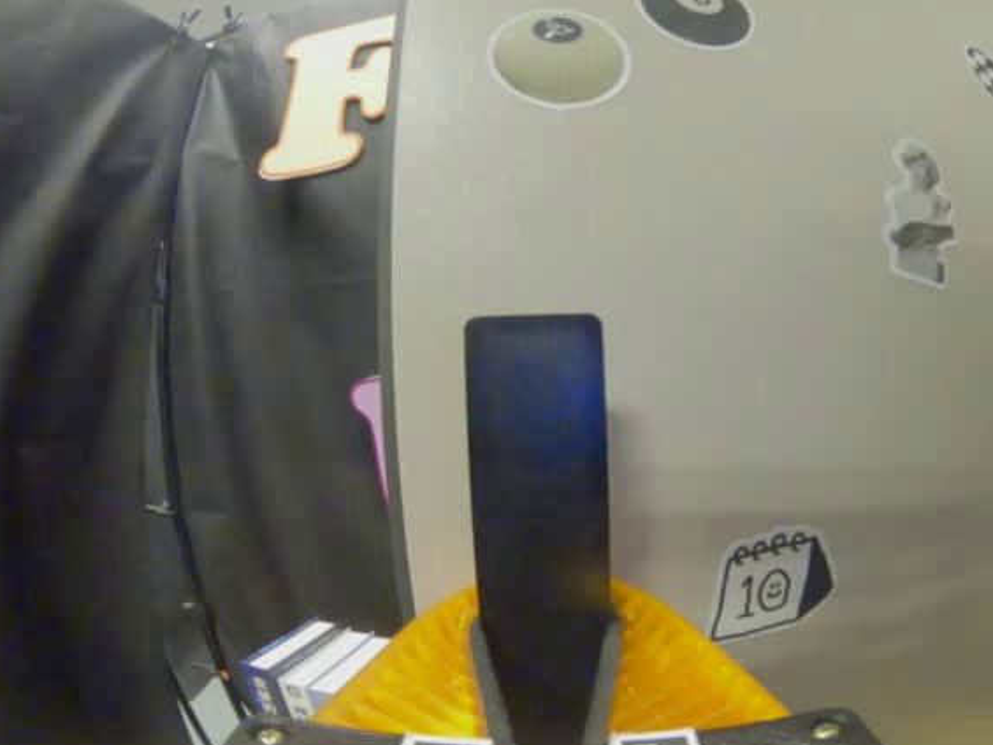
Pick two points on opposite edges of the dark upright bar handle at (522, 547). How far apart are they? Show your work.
True size ≈ 2.7 cm
Edges: (475, 549), (609, 544)
Size in pixels = √((609 − 475)² + (549 − 544)²) = 134 px
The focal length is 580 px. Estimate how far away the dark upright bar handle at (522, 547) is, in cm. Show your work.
Distance from the camera = focal length × true size / size in pixels = 580 × 2.7 / 134 = 11.7 cm
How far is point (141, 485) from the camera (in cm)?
47.8
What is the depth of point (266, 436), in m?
0.515
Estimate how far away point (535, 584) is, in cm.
11.1
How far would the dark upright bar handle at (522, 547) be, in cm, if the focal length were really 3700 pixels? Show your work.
Distance from the camera = focal length × true size / size in pixels = 3700 × 2.7 / 134 = 74.6 cm
